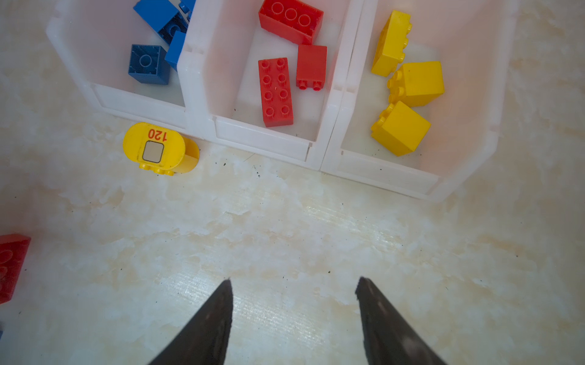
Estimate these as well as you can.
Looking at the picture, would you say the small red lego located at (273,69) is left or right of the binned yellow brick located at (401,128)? Left.
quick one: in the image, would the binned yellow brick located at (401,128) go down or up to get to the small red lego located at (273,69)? Up.
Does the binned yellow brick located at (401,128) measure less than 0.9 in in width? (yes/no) No.
